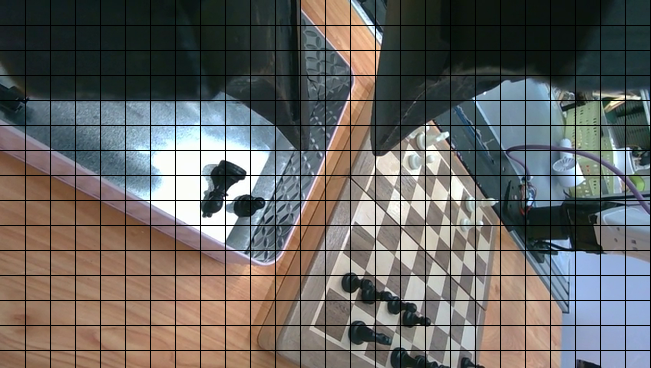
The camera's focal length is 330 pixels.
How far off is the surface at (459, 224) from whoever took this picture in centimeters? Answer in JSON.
{"answer_cm": 40.1}
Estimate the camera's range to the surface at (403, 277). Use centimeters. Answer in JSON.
{"answer_cm": 31.2}
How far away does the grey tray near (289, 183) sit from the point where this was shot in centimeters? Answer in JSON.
{"answer_cm": 24.3}
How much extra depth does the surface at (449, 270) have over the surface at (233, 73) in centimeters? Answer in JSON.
{"answer_cm": 33.0}
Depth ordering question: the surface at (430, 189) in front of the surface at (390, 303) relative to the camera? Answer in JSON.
{"answer": false}
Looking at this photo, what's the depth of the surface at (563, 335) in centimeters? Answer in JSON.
{"answer_cm": 73.0}
